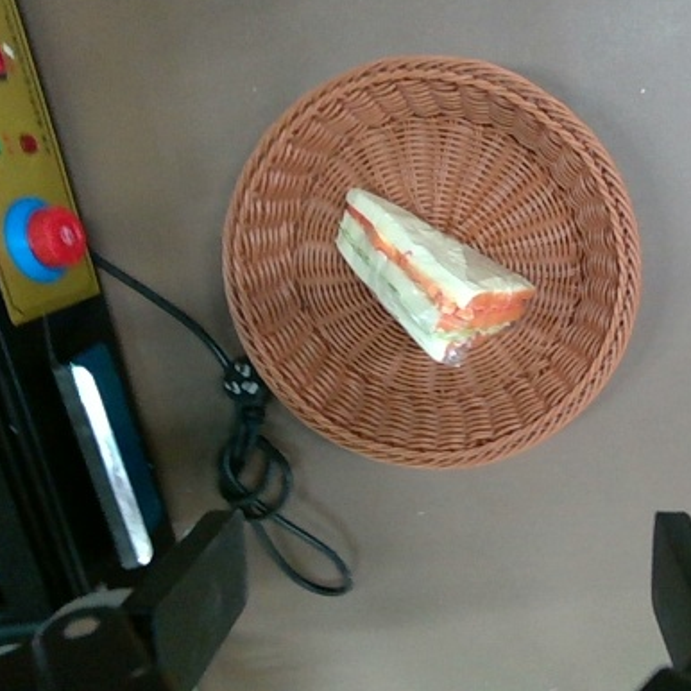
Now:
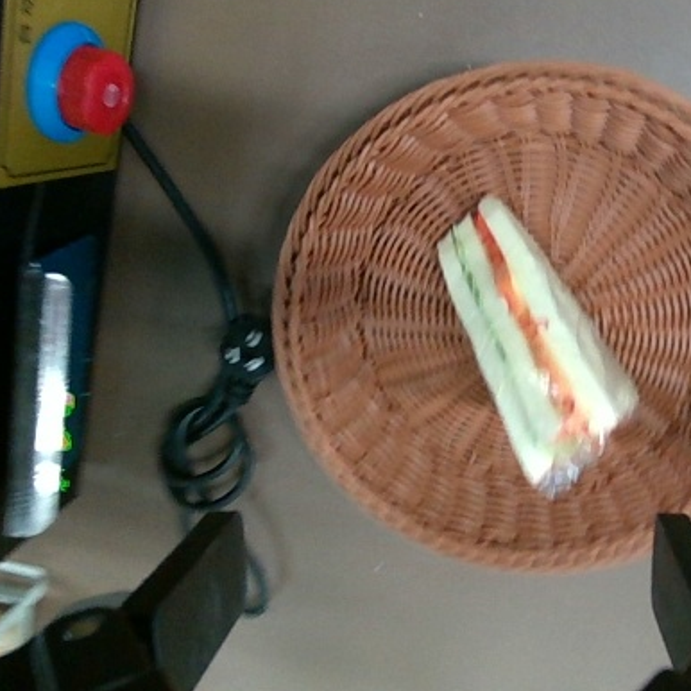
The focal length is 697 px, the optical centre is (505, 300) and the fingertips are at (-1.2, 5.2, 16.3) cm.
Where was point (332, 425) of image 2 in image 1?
[322, 405]
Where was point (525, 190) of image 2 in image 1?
[377, 173]
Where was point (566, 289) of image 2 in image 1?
[436, 229]
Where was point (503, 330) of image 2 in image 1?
[388, 272]
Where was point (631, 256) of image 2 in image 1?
[475, 186]
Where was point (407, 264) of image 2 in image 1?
[324, 267]
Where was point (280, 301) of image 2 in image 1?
[240, 328]
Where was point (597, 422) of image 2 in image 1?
[461, 299]
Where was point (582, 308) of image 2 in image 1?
[456, 238]
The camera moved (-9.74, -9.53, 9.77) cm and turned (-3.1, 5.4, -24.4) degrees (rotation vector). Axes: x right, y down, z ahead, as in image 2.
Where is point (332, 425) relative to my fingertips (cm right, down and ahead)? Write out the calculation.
Same point in image 1: (322, 405)
Lens distortion: small
With the camera's turn undone = (322, 405) rotated by (3.1, -5.4, 24.4) degrees = (232, 269)
Parallax in y = 269 − 425 = -156 px
Pixels from centre = 269 − 300 = -31 px
Depth = (focal length × move down − pixels from centre × move ahead) ÷ parallax = (697 × (-9.53) − (-31) × 9.77) ÷ (-156) = (-6642.41 − (-302.87)) ÷ (-156) = -6339.54 ÷ (-156) = 40.6 cm
Right of the camera = (x − centre x) × depth ÷ focal length = (332 − 505) × 40.6 ÷ 697 = -10.1 cm
Down from the camera = (y − centre y) × depth ÷ focal length = (425 − 300) × 40.6 ÷ 697 = 7.3 cm
From the fingertips = (right, down, depth) − fingertips = (-10.1, 7.3, 40.6) − (-1.2, 5.2, 16.3) = (-8.9, 2.1, 24.3) cm
If I closed now, would that point be between the fingertips? no
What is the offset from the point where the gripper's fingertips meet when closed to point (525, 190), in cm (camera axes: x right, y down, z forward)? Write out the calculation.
Same point in image 1: (377, 173)
Lens distortion: small
With the camera's turn undone = (377, 173) rotated by (3.1, -5.4, 24.4) degrees = (382, 75)
Parallax in x = 382 − 525 = -143 px
Pixels from centre = 382 − 505 = -123 px
Depth = (focal length × move right − pixels from centre × move ahead) ÷ parallax = (697 × (-9.74) − (-123) × 9.77) ÷ (-143) = (-6788.78 − (-1201.71)) ÷ (-143) = -5587.07 ÷ (-143) = 39.1 cm
Right of the camera = (x − centre x) × depth ÷ focal length = (525 − 505) × 39.1 ÷ 697 = 1.1 cm
Down from the camera = (y − centre y) × depth ÷ focal length = (190 − 300) × 39.1 ÷ 697 = -6.2 cm
From the fingertips = (right, down, depth) − fingertips = (1.1, -6.2, 39.1) − (-1.2, 5.2, 16.3) = (2.3, -11.4, 22.8) cm
If I closed now, would that point be between the fingertips? no
